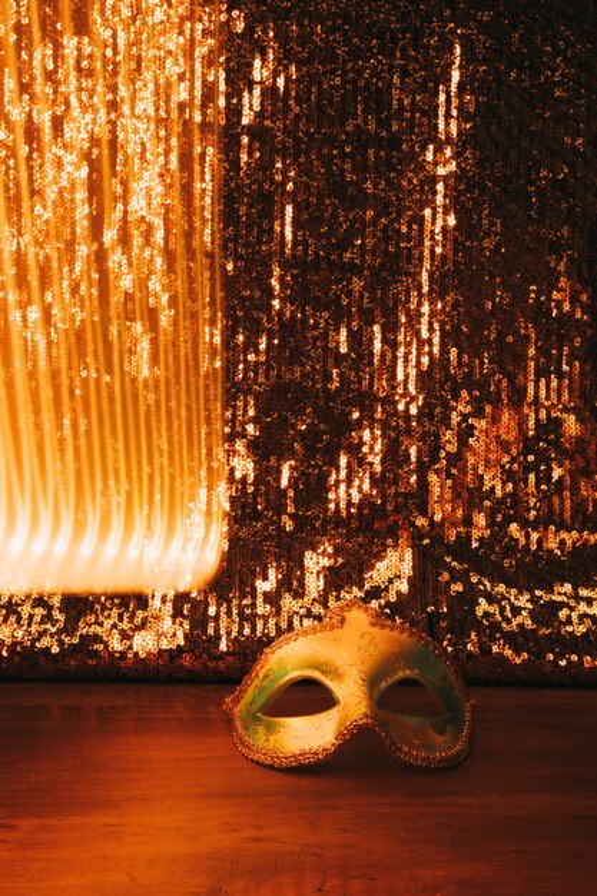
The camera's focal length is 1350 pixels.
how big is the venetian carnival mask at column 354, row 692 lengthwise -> It comes to about 17.0 centimeters.
